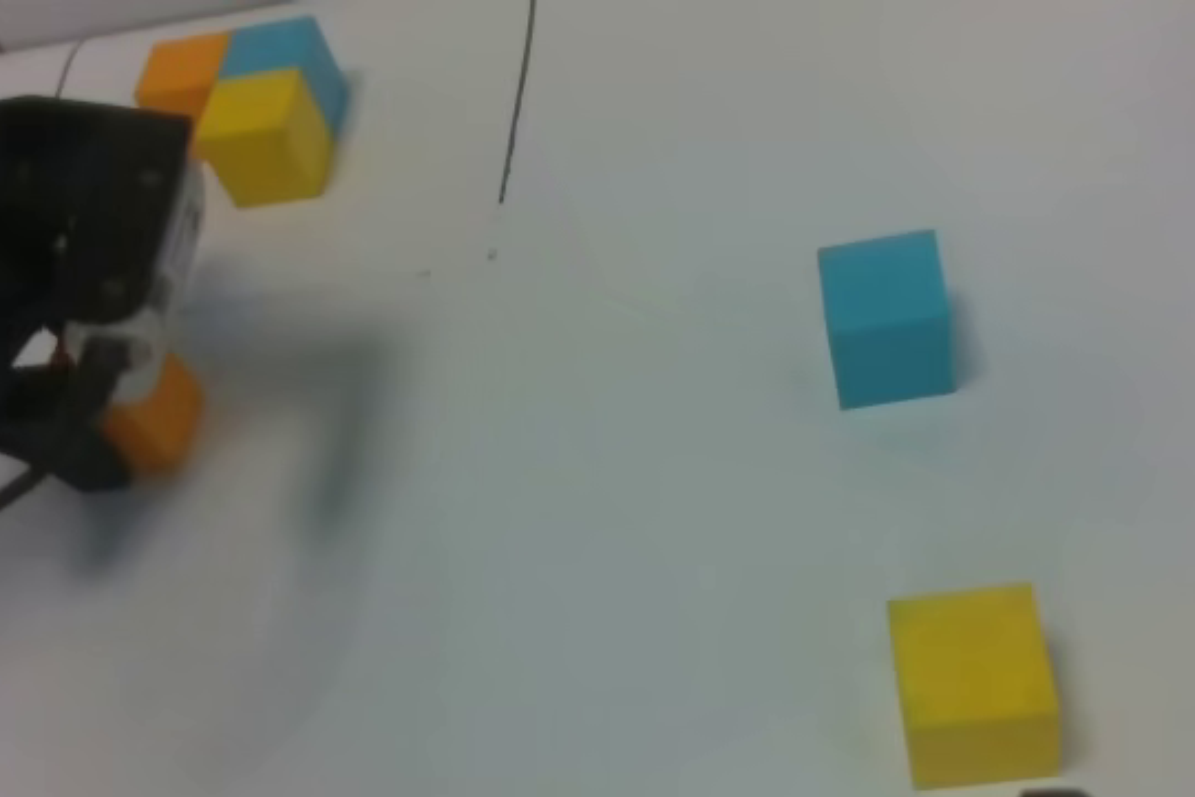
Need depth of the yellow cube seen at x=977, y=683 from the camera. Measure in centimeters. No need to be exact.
35 cm from the camera.
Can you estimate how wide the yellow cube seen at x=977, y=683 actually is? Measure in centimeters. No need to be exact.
Best guess: 4 cm.
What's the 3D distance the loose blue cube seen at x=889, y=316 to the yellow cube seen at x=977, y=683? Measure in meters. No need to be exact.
~0.13 m
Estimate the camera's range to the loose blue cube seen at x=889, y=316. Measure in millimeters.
431 mm.
